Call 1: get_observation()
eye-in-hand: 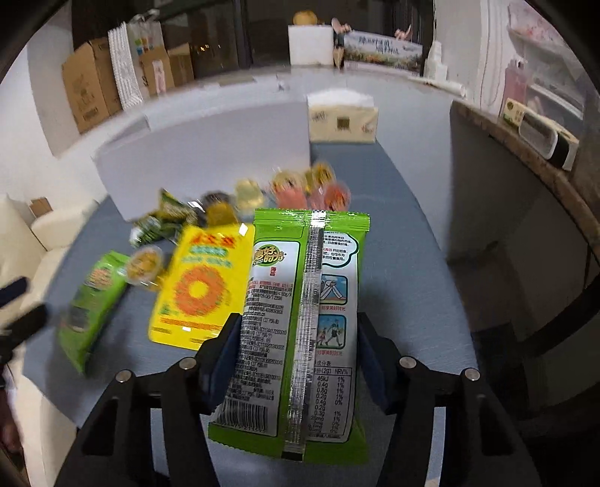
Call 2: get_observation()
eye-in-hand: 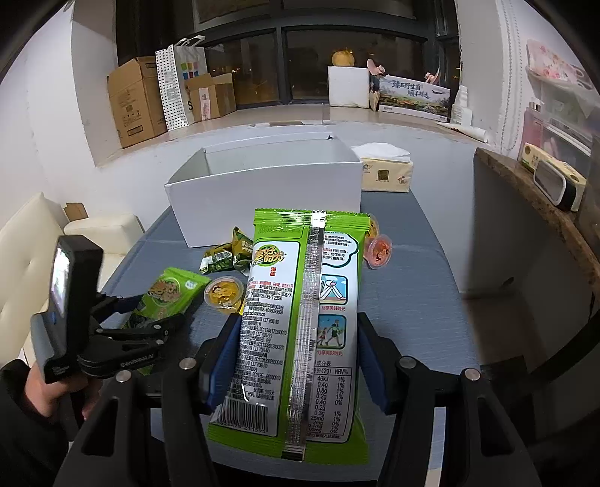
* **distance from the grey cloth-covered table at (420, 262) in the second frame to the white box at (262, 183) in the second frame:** 25.0 centimetres
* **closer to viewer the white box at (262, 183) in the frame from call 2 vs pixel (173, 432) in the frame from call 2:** Pixel (173, 432) in the frame from call 2
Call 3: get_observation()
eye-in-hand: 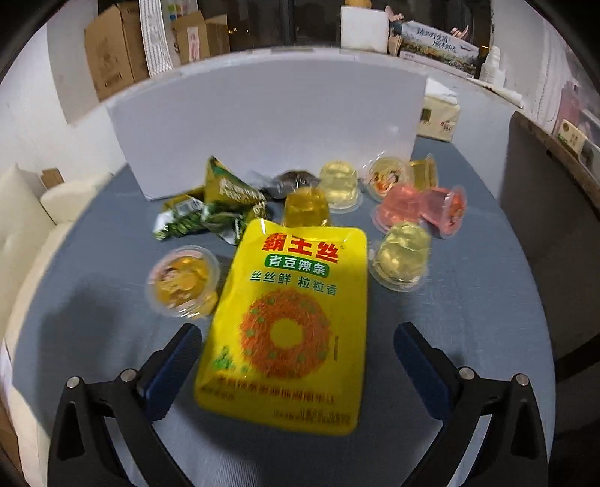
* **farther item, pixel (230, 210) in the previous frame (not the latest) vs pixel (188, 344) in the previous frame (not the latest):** Pixel (230, 210) in the previous frame (not the latest)
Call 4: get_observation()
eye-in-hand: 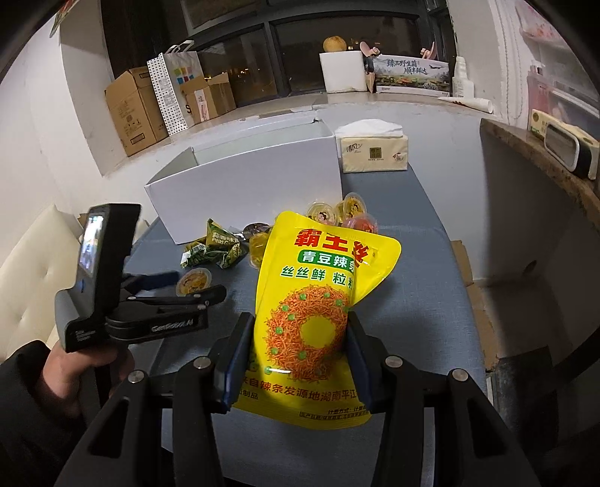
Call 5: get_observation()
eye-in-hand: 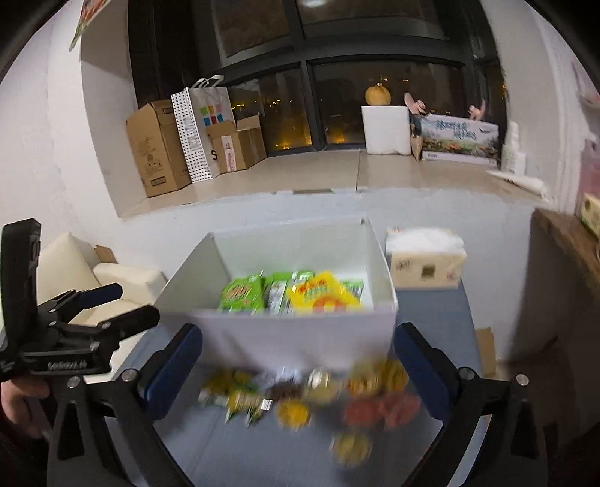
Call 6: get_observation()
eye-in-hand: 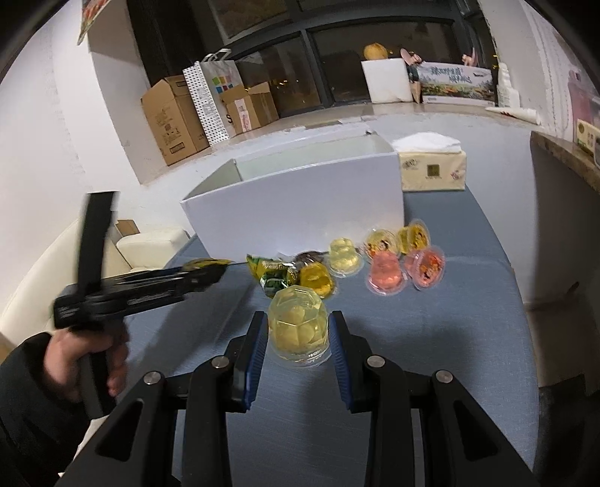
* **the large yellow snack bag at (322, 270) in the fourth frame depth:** 11.9 centimetres
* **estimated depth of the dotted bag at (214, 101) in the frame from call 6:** 73.2 centimetres
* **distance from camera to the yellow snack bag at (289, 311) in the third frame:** 12.0 centimetres
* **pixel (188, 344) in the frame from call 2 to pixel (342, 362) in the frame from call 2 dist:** 20.6 centimetres
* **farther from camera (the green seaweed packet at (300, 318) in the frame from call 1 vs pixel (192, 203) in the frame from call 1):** Pixel (192, 203) in the frame from call 1
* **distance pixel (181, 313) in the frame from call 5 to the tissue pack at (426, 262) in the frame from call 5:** 34.9 centimetres
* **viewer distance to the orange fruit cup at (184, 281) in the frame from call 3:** 11.7 centimetres
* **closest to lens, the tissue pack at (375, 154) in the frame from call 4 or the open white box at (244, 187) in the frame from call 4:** The open white box
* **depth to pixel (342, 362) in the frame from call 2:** 9.5 centimetres
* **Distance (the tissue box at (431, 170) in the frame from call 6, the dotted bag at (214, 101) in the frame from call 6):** 84.8 centimetres
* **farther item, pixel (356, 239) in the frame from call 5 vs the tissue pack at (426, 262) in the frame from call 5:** Pixel (356, 239) in the frame from call 5
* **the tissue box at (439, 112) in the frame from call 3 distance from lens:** 25.4 centimetres
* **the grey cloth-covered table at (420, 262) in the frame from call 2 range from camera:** 30.4 centimetres
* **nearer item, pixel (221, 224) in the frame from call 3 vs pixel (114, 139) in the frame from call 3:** Pixel (221, 224) in the frame from call 3
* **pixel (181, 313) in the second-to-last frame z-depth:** 23.5 centimetres
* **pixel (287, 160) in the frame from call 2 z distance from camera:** 46.4 centimetres
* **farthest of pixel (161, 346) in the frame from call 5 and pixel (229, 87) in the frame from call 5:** Pixel (229, 87) in the frame from call 5
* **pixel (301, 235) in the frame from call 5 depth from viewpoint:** 38.9 centimetres
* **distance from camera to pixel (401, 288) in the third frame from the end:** 22.1 centimetres
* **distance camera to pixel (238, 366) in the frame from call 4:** 8.0 centimetres
